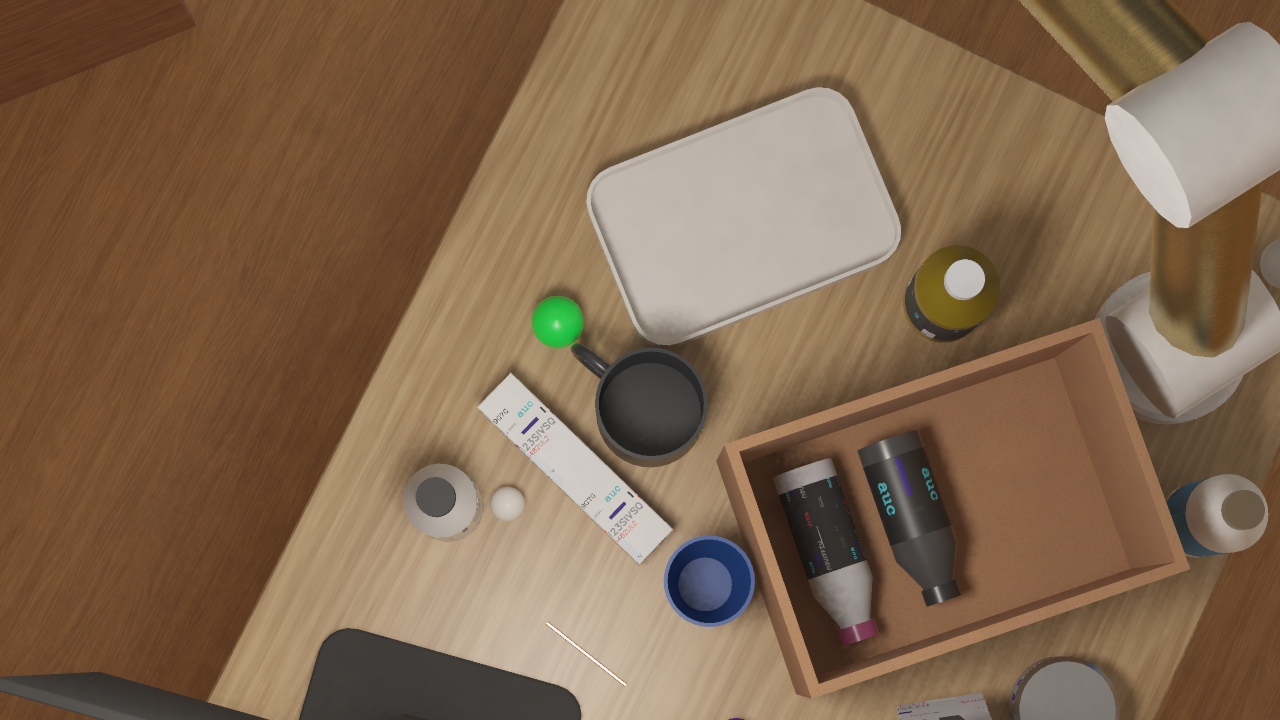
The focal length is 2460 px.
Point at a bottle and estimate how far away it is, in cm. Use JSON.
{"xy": [913, 513], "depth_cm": 196.0}
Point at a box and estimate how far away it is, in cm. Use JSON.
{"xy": [575, 469], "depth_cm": 197.7}
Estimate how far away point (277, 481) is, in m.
2.680
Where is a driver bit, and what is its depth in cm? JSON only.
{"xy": [586, 654], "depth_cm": 199.8}
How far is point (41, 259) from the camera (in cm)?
270.6
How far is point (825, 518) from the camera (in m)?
1.962
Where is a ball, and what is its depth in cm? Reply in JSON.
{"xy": [507, 504], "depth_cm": 198.6}
